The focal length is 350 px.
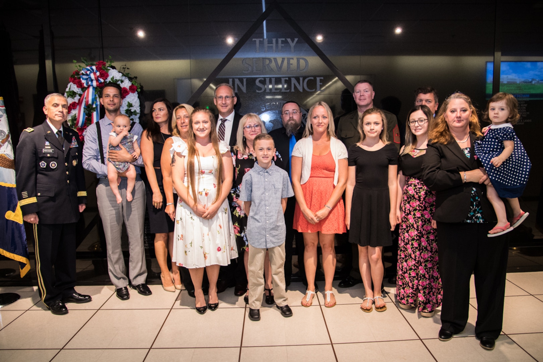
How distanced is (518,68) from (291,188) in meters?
3.17

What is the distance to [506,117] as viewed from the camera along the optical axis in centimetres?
245

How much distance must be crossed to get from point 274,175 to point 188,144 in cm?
78

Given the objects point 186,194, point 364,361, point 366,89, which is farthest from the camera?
point 366,89

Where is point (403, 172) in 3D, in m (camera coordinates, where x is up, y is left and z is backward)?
(0.07, -1.14, -2.99)

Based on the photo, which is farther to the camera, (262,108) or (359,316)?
(262,108)

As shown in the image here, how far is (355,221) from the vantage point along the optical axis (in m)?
3.05

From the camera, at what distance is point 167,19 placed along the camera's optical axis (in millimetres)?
3984

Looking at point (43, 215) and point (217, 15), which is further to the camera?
point (217, 15)

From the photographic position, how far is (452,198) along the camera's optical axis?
2.49 meters

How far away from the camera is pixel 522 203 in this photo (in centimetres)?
411

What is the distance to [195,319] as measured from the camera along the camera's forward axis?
116 inches

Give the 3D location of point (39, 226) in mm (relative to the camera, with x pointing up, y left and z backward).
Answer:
(-408, 2074, -3092)

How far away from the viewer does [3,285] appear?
12.4 ft

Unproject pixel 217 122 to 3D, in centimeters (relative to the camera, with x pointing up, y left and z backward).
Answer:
(61, 57, -362)

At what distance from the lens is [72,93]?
3.56 metres

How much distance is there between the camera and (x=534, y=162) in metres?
4.07

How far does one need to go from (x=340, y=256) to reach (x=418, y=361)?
5.04 ft

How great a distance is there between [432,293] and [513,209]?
0.95m

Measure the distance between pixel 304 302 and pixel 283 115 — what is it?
71.0 inches

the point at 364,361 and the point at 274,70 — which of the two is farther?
the point at 274,70

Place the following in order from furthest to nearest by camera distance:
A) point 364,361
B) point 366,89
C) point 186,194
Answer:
point 366,89 > point 186,194 > point 364,361

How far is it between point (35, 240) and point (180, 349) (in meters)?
1.69
